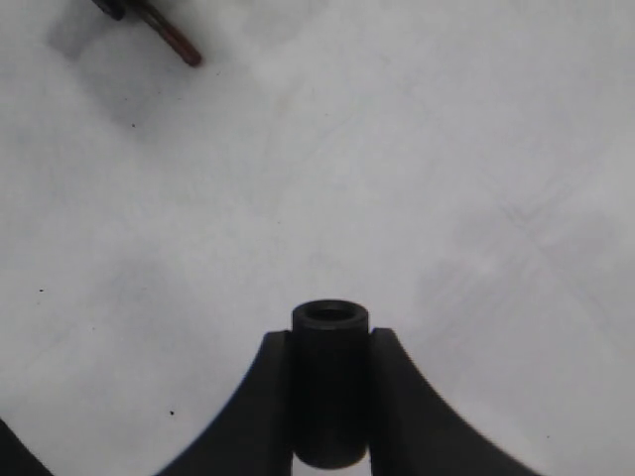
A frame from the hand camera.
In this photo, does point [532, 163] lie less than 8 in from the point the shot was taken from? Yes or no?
no
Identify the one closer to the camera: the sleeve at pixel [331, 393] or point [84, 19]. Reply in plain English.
Of the two, the sleeve at pixel [331, 393] and point [84, 19], the one nearest the camera is the sleeve at pixel [331, 393].
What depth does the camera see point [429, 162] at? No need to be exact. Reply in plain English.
The distance from the camera to point [429, 162] is 12 in.
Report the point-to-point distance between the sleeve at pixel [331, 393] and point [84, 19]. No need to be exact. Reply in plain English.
A string stretched from the sleeve at pixel [331, 393] to point [84, 19] would measure 11 in.
